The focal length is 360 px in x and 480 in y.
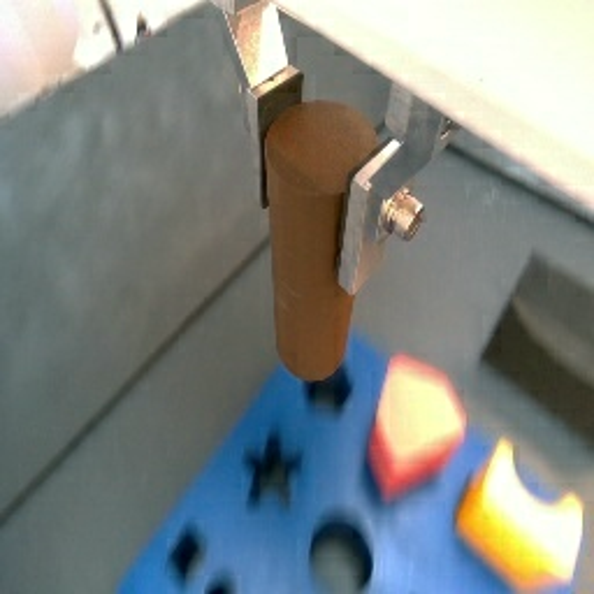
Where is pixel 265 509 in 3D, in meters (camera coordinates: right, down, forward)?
(-0.017, 0.112, 0.259)

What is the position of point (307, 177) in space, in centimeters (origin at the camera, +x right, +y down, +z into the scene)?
(0.6, -3.2, 12.9)

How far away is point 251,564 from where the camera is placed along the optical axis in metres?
0.242

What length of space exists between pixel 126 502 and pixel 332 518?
18.1 cm

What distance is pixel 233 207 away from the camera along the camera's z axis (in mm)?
422

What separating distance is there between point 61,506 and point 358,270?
0.319m

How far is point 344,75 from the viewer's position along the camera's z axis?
507 mm

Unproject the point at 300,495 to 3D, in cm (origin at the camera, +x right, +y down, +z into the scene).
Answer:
(0.8, 10.6, 26.2)

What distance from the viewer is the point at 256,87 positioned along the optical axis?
0.136 m

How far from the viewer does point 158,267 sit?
0.377 m

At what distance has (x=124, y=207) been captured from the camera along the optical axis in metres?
0.359

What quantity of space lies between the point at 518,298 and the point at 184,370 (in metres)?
0.360

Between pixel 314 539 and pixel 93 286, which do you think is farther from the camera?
pixel 93 286

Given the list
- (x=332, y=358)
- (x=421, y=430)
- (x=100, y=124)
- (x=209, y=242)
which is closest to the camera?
(x=332, y=358)

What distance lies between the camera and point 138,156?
366 millimetres

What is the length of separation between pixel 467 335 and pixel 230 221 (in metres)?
0.275

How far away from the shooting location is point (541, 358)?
1.039 ft

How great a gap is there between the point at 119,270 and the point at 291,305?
0.835ft

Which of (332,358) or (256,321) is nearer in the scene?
(332,358)

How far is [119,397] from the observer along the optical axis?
0.359 m

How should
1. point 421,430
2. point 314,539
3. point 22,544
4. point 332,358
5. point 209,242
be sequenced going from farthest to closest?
point 209,242 → point 22,544 → point 314,539 → point 421,430 → point 332,358

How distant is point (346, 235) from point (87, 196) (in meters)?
0.305

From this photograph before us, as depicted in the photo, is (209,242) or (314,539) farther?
(209,242)
